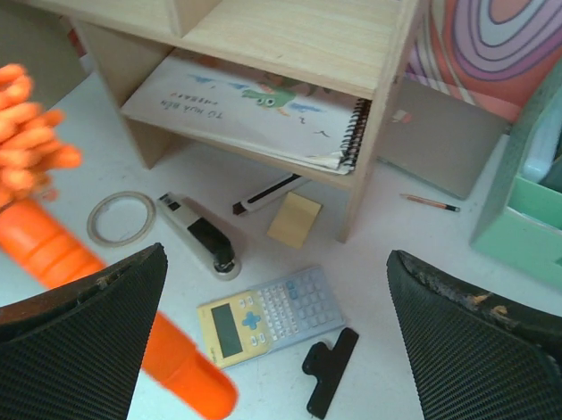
Question: which is deeper pixel (193, 180) or pixel (205, 229)
1. pixel (193, 180)
2. pixel (205, 229)
Answer: 1.

Question: camera to pixel (537, 286) distance pls
1. 22 cm
2. 45 cm
3. 95 cm
4. 10 cm
Answer: 2.

Question: does pixel (512, 79) sit closer to the lens than pixel (249, 236) does
1. No
2. Yes
Answer: 1.

Question: How distant is pixel (22, 22) from pixel (537, 286)?
1. 83 cm
2. 259 cm
3. 147 cm
4. 47 cm
Answer: 1.

Question: What's the distance to pixel (22, 22) from the camera position?
1. 77 cm
2. 108 cm
3. 152 cm
4. 55 cm
Answer: 4.

Question: Please give distance of pixel (205, 229) from pixel (484, 139).
1. 48 cm
2. 27 cm
Answer: 1.

Question: What's the camera depth reading for pixel (484, 139)?
1. 59 cm
2. 144 cm
3. 226 cm
4. 92 cm
Answer: 1.

